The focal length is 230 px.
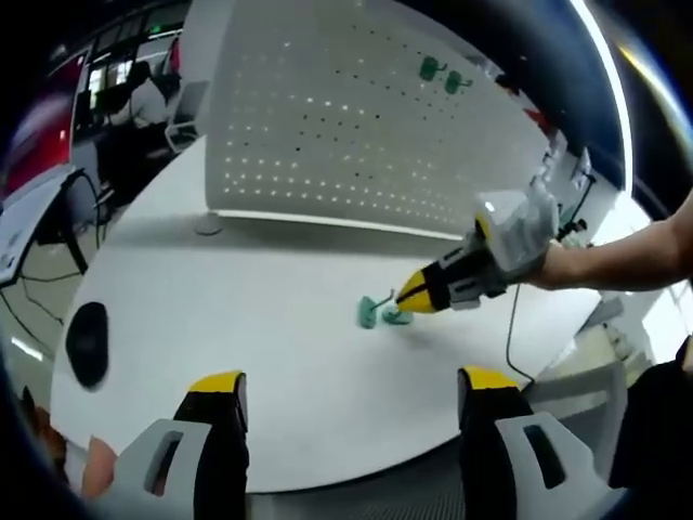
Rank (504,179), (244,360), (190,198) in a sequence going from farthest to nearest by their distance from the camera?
(504,179), (190,198), (244,360)

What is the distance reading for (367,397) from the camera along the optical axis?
0.207m

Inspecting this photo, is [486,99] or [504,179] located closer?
[486,99]

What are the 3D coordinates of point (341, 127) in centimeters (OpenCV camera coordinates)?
(-1.3, -20.2, 29.5)

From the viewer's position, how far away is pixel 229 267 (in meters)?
0.276

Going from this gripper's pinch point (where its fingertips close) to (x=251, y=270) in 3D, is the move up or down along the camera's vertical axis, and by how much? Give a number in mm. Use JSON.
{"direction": "up", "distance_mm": 44}

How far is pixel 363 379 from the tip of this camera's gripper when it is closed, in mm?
120

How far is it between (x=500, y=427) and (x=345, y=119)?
1.183 feet

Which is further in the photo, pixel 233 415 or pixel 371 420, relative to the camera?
pixel 371 420

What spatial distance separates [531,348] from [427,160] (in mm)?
409

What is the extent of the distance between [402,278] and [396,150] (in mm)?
212

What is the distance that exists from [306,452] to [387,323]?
0.184 meters

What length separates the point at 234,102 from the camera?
0.735 feet

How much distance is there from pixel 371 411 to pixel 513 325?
341 millimetres

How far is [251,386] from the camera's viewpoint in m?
0.181

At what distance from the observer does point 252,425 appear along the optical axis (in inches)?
6.05

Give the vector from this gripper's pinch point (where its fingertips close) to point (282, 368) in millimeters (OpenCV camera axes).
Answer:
(-65, 52, 81)

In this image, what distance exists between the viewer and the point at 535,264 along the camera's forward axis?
176 mm

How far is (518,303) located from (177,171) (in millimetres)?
874

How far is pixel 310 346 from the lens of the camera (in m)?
0.233

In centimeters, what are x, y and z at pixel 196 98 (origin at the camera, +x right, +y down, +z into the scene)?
(-122.9, -133.5, 115.6)

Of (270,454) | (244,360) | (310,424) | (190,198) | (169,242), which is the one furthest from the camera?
(190,198)

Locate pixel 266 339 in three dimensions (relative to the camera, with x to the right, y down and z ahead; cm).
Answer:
(-8.8, 7.8, 22.3)

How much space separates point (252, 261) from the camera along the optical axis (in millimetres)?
296

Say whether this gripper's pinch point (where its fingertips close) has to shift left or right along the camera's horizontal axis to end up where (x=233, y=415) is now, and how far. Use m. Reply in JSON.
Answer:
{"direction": "left", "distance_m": 0.041}

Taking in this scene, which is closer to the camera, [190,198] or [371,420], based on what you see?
[371,420]

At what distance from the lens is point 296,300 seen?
0.892ft
